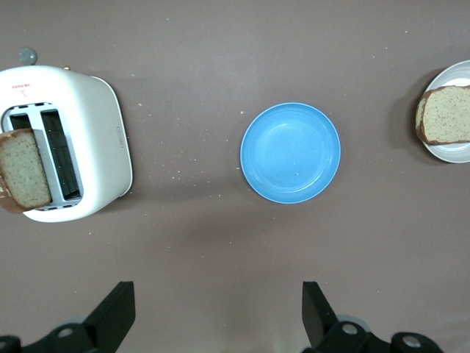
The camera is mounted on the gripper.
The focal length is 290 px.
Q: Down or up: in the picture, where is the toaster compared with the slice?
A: up
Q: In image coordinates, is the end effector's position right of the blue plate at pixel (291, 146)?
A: no
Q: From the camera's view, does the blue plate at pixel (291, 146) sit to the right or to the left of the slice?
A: right
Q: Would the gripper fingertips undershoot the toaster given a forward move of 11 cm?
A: yes
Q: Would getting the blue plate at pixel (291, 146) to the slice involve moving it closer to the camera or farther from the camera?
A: closer
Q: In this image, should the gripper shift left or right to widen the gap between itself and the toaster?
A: right
